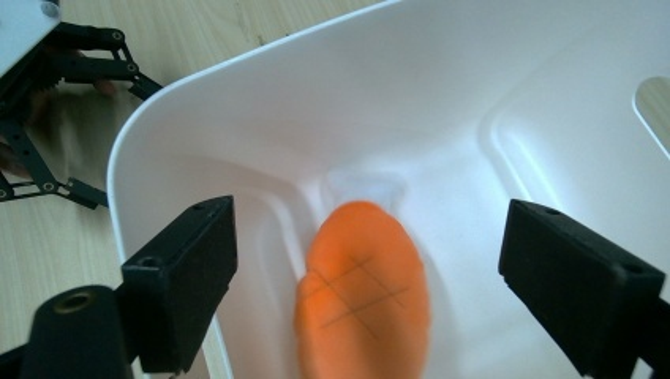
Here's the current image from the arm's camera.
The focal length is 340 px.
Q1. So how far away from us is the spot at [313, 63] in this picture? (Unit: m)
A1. roughly 0.146 m

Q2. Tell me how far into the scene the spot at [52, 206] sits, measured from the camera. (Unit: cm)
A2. roughly 25.9 cm

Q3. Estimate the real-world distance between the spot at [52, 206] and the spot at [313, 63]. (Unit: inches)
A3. roughly 9.6 in

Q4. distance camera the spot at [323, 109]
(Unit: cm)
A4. roughly 18.1 cm

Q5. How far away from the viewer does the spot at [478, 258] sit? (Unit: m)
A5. roughly 0.249 m

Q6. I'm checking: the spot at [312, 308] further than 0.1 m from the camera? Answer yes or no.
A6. yes

